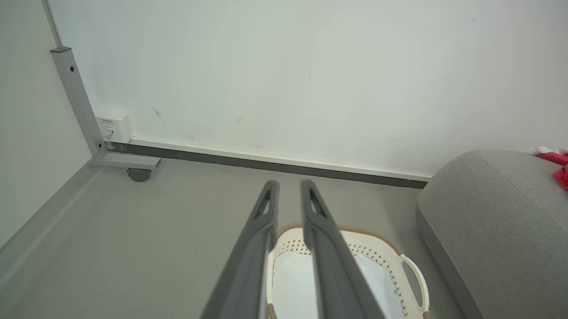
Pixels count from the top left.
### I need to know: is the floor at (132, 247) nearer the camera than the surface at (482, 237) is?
No.

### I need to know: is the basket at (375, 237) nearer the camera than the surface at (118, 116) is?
Yes.

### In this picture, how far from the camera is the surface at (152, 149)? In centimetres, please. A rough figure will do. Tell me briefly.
The surface at (152, 149) sits 78 cm from the camera.

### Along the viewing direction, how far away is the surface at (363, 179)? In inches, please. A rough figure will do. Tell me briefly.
Measured from the camera, the surface at (363, 179) is 35 in away.

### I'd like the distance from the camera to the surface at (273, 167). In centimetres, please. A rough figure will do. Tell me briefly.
The camera sees the surface at (273, 167) at a depth of 85 cm.

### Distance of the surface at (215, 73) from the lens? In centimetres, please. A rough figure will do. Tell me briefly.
The surface at (215, 73) has a depth from the camera of 64 cm.

